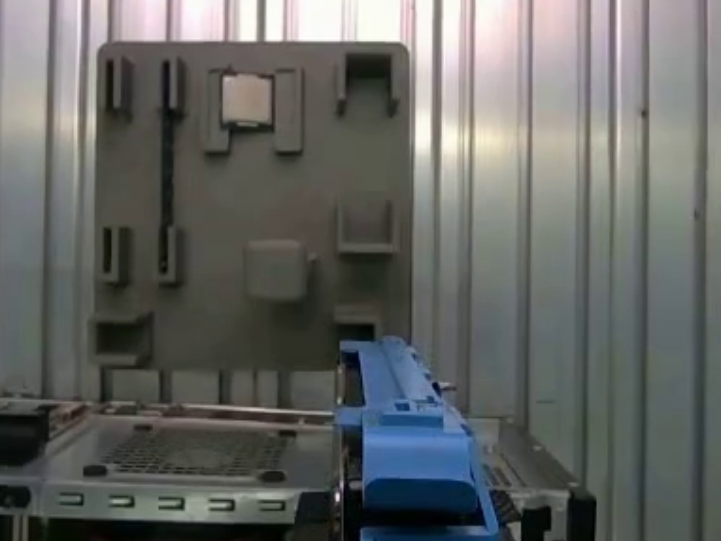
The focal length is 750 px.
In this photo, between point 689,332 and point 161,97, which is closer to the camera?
point 161,97

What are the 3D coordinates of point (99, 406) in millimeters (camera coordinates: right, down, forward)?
(-168, 87, 481)

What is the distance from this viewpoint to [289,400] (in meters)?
0.506

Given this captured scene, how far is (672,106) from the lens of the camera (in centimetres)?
50.9

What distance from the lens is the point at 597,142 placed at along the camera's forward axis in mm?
508

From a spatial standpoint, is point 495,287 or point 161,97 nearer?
point 161,97

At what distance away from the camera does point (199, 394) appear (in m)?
0.505

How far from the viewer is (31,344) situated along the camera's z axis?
0.503 metres

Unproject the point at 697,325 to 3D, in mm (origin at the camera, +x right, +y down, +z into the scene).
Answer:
(229, 37, 512)

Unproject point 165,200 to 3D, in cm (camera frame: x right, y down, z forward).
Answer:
(-12.6, -4.5, 48.0)

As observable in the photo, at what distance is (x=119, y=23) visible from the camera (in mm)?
500

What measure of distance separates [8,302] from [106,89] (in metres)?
0.160

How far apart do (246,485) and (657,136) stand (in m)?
0.359

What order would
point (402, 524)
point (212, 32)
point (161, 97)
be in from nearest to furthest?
point (402, 524) → point (161, 97) → point (212, 32)

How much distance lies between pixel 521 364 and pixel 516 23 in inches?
9.14

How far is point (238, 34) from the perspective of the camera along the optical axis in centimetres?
50.1

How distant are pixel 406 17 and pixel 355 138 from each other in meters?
0.093

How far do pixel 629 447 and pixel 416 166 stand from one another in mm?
239

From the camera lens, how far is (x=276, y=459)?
0.379m

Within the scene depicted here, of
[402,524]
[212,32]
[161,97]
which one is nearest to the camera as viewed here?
[402,524]

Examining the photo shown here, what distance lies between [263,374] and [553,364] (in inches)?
7.70

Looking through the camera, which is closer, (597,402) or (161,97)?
(161,97)

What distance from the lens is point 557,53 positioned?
506 millimetres
